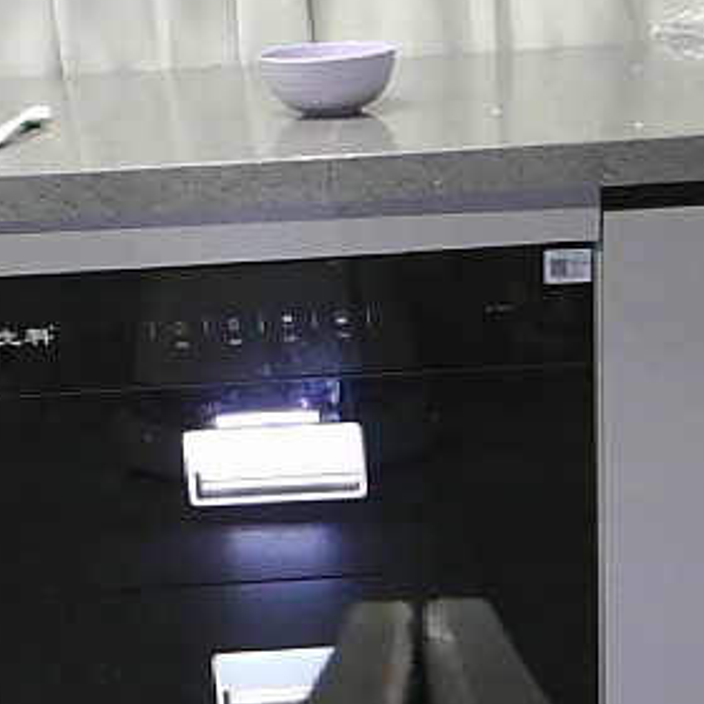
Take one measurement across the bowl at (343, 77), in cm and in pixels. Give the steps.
True size ≈ 11.4 cm
Edges: (265, 77), (388, 77)
Apparent size = 388 - 265 = 123 px
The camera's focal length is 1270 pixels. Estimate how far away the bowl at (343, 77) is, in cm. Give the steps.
Distance from the camera = focal length * true size / apparent size = 1270 * 11.4 / 123 = 117.7 cm
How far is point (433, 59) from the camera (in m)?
1.57
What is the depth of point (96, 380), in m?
1.12
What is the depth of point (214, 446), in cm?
114.2
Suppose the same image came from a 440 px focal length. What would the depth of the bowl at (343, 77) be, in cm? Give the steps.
Distance from the camera = focal length * true size / apparent size = 440 * 11.4 / 123 = 40.8 cm
